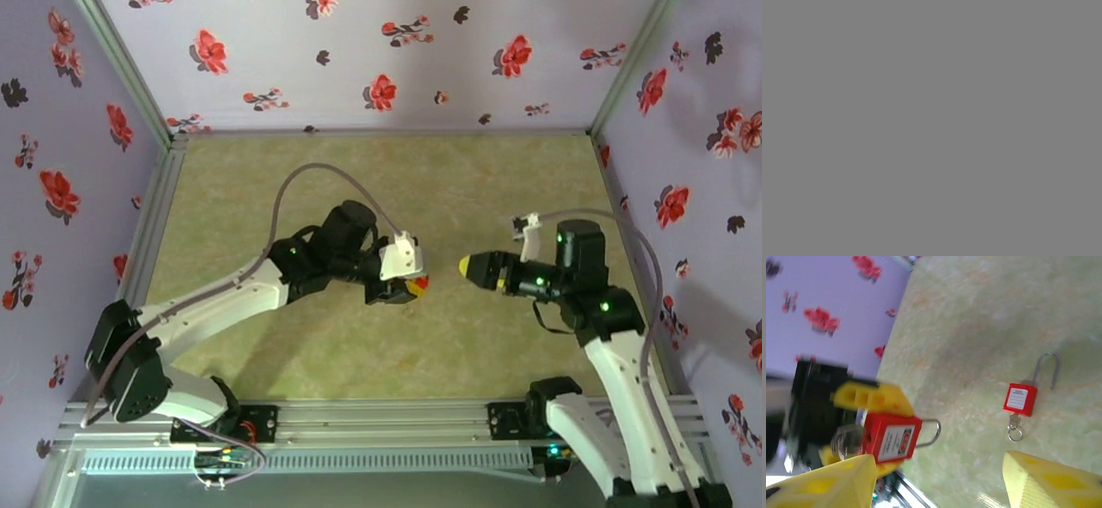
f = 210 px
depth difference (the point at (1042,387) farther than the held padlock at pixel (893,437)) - 15 centimetres
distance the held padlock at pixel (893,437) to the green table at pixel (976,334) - 34 centimetres
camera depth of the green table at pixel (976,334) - 44 centimetres
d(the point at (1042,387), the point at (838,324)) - 73 centimetres
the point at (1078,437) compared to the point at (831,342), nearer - The point at (1078,437)
